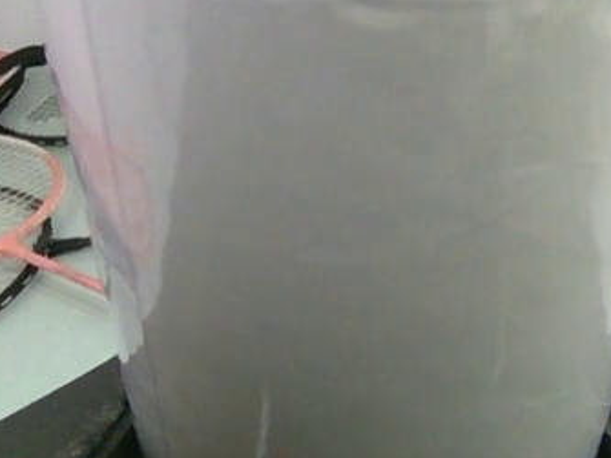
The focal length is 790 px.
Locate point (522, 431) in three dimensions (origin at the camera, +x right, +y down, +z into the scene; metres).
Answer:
(0.020, 0.019, 0.071)

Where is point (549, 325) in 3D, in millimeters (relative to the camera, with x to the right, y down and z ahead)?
(21, 8, 65)

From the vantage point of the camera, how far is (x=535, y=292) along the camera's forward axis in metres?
0.062

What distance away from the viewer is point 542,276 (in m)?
0.061

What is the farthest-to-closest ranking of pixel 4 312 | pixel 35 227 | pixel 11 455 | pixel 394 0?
pixel 35 227, pixel 4 312, pixel 11 455, pixel 394 0

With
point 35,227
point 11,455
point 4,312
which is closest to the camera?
point 11,455

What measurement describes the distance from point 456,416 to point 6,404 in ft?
1.351

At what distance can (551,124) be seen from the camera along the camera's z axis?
0.175 feet

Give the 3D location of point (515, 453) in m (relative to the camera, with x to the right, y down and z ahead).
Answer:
(0.020, 0.021, 0.073)

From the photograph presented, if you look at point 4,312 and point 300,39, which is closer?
point 300,39

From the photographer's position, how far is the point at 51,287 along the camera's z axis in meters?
0.511

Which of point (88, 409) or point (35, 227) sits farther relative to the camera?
point (35, 227)

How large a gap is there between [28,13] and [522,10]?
0.910m

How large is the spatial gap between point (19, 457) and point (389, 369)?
37 millimetres

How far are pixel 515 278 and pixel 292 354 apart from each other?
0.019m

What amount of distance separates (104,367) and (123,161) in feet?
0.167

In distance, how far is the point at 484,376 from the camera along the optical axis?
0.066m

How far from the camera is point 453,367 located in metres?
0.065

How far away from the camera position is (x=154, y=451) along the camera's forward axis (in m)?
0.086

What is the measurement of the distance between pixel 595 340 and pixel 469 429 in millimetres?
14

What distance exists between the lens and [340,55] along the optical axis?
5.1cm

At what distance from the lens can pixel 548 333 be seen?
6.5 cm
